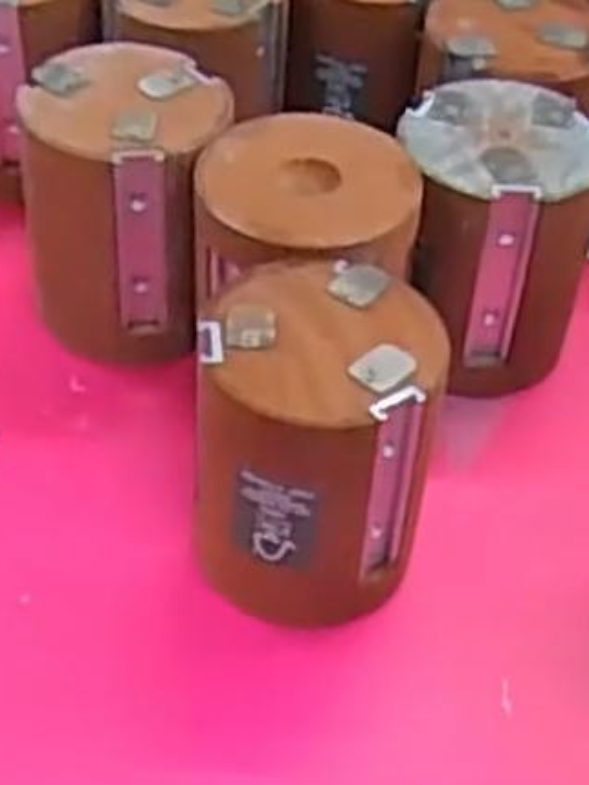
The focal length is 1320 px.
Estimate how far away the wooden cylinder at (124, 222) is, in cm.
52.4
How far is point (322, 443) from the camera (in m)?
0.40
